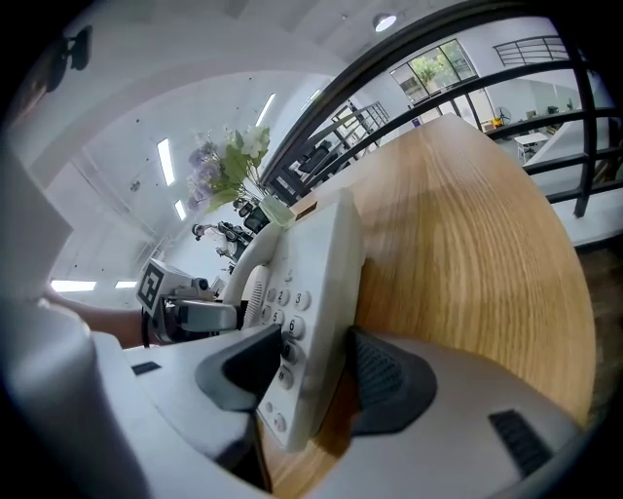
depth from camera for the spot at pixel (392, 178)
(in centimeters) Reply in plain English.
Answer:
It's about 21.4 centimeters away.
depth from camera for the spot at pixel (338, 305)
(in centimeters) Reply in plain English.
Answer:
It's about 9.0 centimeters away.
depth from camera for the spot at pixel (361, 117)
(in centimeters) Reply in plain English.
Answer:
It's about 246.5 centimeters away.
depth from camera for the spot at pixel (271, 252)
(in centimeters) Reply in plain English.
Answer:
It's about 15.0 centimeters away.
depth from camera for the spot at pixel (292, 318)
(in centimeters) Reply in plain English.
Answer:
It's about 9.8 centimeters away.
